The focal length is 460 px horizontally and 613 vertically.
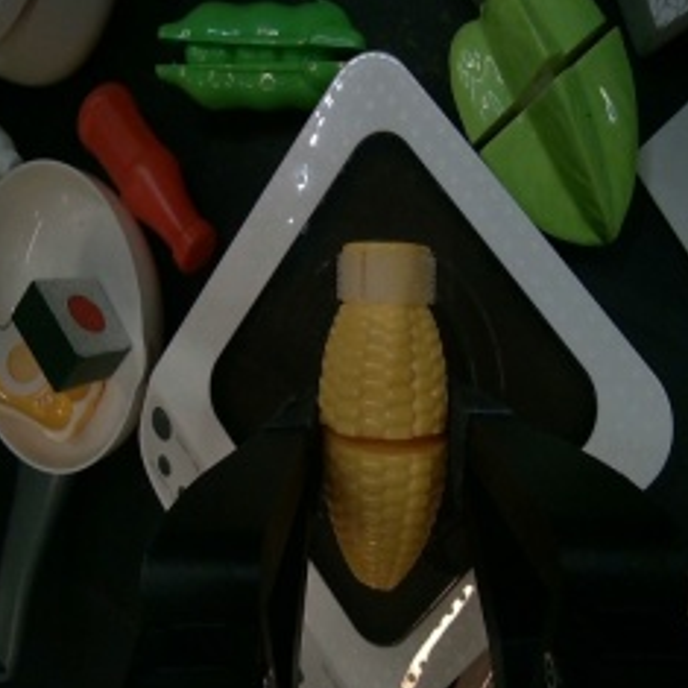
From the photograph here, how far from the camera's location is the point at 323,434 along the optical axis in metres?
0.13

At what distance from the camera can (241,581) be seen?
2.75 inches

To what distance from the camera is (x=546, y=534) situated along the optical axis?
0.246 ft

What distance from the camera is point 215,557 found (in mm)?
71

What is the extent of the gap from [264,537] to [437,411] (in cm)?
6.2

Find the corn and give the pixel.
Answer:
[379, 405]

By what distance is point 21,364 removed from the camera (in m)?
0.23

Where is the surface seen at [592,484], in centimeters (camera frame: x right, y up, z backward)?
(4.5, -1.9, -8.2)

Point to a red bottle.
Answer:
(150, 171)

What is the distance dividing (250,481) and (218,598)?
0.068 feet

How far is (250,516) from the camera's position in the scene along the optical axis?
0.08m

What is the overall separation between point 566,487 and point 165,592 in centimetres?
6.9

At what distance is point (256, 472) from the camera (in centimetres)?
9.1

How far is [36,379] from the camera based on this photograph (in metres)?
0.23

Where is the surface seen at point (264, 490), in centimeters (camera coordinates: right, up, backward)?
(-1.5, -2.0, -8.5)
